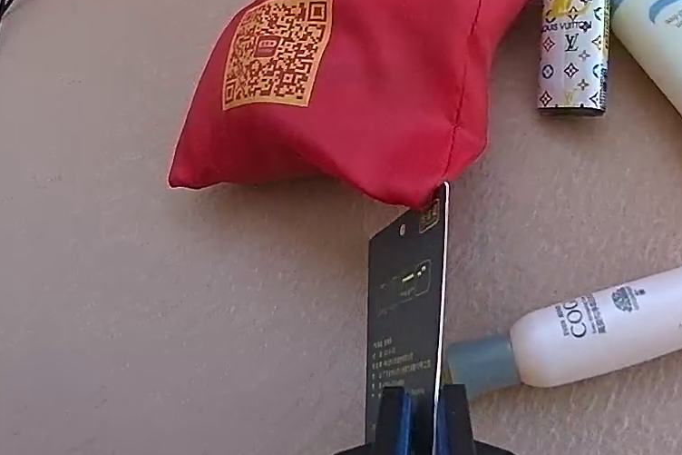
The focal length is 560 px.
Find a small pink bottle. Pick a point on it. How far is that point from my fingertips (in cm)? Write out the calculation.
Where the fingertips would meet: pixel (426, 413), depth ≈ 12.9 cm
Small pink bottle: pixel (610, 328), depth ≈ 12.9 cm
Ahead = object depth - fingertip depth = 12.9 - 12.9 = 0.0 cm
Right of the fingertips ≈ 4.4 cm
Down from the fingertips ≈ -2.0 cm
Distance = √(ahead² + right² + down²) = √(0.0² + 4.4² + (-2.0)²) = 4.8 cm
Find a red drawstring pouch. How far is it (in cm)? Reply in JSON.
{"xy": [365, 64], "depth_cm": 14.3}
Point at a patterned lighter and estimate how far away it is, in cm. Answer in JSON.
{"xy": [570, 11], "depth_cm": 15.5}
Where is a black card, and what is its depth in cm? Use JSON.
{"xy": [406, 301], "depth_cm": 13.9}
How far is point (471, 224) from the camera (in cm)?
16.6
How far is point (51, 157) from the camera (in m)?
0.23
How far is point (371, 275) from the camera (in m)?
0.16
